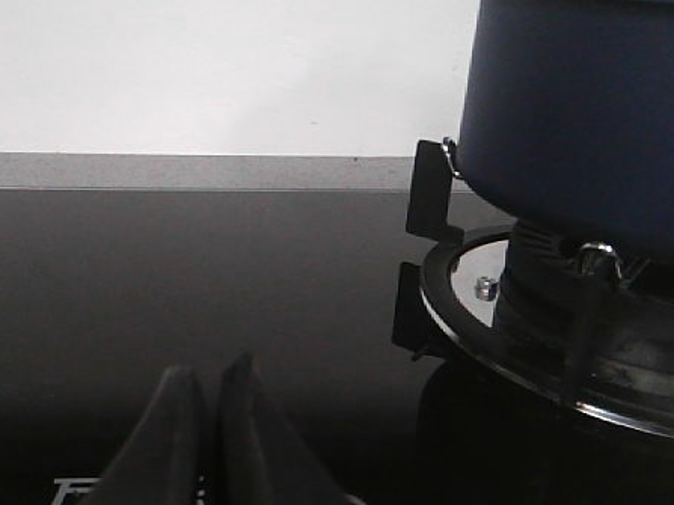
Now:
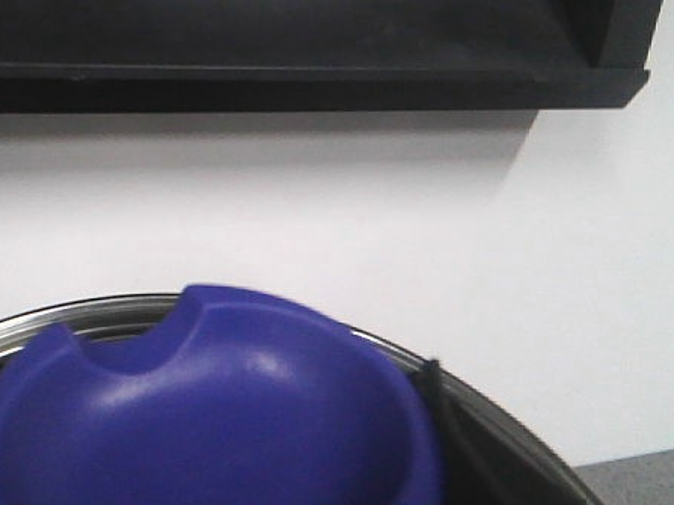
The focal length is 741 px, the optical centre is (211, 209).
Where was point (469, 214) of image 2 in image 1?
out of view
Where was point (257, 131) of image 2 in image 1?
out of view
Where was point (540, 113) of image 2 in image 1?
out of view
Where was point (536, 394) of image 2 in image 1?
out of view
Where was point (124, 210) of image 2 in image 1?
out of view
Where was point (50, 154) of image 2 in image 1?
out of view
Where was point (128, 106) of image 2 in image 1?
out of view
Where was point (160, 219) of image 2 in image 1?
out of view
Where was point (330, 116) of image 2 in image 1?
out of view
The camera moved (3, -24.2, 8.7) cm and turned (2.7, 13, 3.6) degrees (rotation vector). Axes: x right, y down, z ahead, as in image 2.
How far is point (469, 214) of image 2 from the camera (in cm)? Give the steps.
Match in image 1: out of view, so can't triangulate
Depth by eye ≈ 48.8 cm
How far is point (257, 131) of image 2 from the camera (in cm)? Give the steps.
Match in image 1: out of view, so can't triangulate
Depth by eye ≈ 42.6 cm
